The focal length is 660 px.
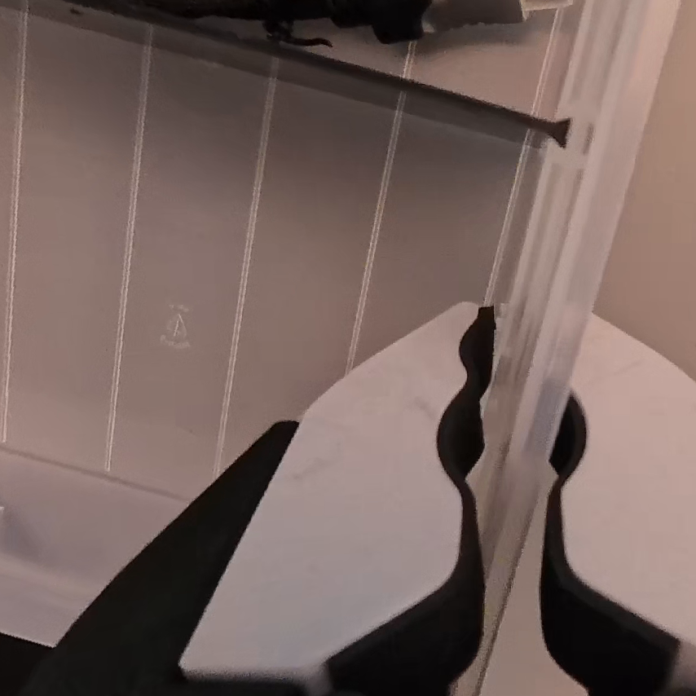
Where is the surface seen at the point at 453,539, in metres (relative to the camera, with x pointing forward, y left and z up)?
(0.076, -0.013, -0.022)

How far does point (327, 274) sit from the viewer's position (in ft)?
0.652

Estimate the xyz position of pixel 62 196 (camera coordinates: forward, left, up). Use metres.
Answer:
(0.215, 0.075, 0.043)

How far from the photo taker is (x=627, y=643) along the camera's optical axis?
0.203 ft

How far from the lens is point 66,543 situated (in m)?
0.217

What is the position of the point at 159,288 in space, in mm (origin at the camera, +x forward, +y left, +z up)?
(214, 50, 17)

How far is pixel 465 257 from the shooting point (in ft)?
0.600

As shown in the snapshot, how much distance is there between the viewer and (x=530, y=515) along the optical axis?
101mm

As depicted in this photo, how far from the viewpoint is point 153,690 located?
0.069 meters

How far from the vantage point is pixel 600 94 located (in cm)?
8.9

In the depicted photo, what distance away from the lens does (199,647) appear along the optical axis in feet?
0.236

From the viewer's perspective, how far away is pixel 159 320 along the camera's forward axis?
21.7 centimetres
